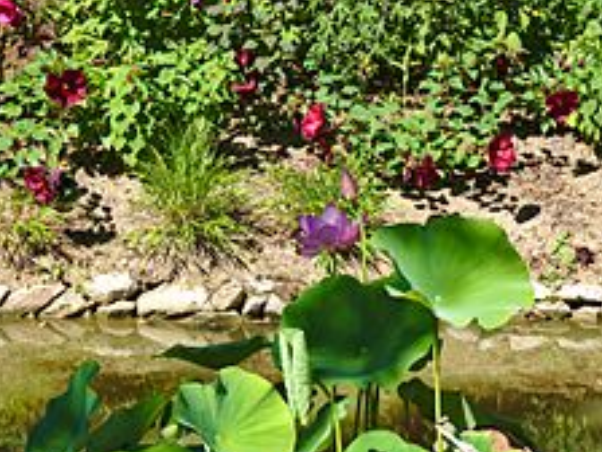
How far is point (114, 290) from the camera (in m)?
5.172
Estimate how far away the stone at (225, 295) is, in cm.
514.8
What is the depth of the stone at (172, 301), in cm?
514.5
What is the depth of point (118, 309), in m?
5.152
